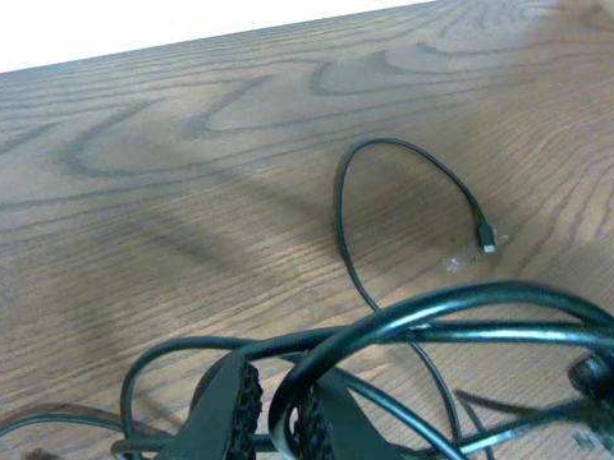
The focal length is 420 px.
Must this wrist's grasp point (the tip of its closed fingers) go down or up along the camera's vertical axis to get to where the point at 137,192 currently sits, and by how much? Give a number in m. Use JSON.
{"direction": "up", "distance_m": 0.063}

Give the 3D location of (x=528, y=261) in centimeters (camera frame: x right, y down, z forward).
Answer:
(20.7, 2.9, 40.3)

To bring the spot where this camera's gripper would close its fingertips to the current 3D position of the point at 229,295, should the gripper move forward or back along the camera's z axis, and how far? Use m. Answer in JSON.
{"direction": "forward", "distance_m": 0.207}

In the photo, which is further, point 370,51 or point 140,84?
point 370,51

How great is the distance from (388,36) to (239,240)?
326 millimetres

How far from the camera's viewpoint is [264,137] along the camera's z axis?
374mm

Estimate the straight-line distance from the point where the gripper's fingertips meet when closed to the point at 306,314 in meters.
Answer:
0.221

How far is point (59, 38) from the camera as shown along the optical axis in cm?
32.7

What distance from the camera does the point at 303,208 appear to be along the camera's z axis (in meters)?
0.353

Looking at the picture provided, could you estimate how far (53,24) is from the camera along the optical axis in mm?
315

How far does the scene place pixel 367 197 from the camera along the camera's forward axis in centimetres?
37.9

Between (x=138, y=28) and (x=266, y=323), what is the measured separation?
28.2 centimetres

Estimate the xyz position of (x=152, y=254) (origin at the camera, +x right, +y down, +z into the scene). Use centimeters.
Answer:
(-11.3, 1.8, 29.7)

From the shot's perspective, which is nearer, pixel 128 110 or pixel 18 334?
pixel 18 334

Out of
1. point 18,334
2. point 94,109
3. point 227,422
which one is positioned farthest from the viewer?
point 94,109

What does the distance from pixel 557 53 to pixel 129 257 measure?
0.610m

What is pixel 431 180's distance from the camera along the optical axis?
0.411 m

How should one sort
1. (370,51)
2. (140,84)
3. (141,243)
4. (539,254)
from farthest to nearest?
1. (370,51)
2. (539,254)
3. (140,84)
4. (141,243)

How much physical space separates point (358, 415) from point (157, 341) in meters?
0.237

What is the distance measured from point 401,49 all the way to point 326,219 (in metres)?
0.258

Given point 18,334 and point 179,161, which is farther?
point 179,161

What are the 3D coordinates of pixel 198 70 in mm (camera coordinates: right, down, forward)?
(-103, -151, 386)

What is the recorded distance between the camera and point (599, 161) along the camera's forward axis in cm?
50.3

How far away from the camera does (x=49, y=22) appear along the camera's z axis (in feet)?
1.020

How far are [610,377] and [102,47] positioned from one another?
1.343 ft

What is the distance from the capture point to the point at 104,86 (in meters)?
0.348

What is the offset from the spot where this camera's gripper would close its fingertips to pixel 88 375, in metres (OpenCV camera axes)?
(-0.130, 0.058, 0.156)
